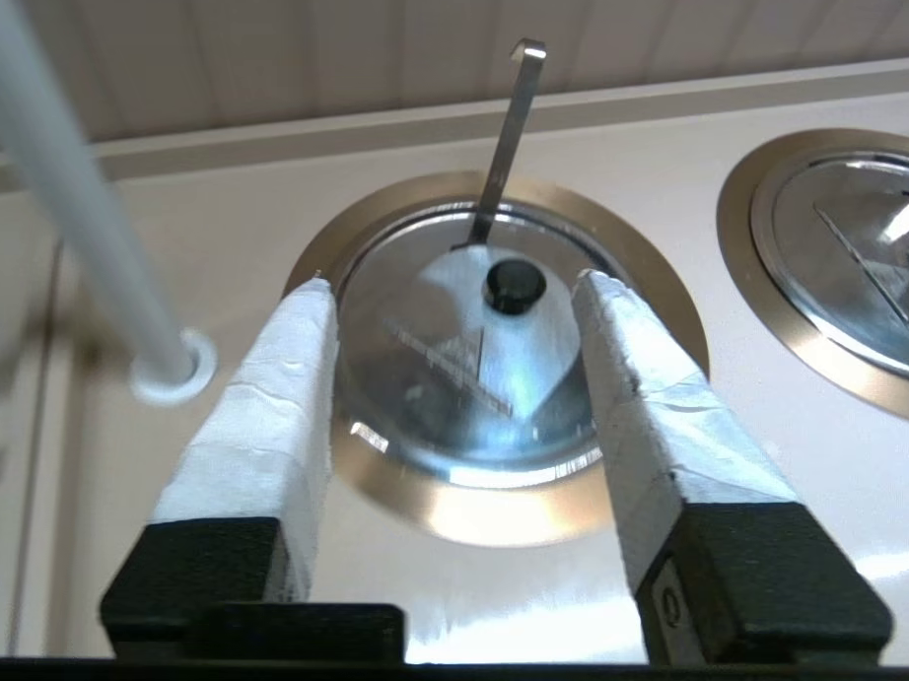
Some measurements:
Measure the width of the black knob from the image.
=> roughly 4.4cm
Please tell me the depth of the twin lid near (x=852, y=277) as seen from the camera.
=> Somewhere near 49.5cm.
Camera distance of the black knob?
=> It's roughly 46.6cm from the lens.
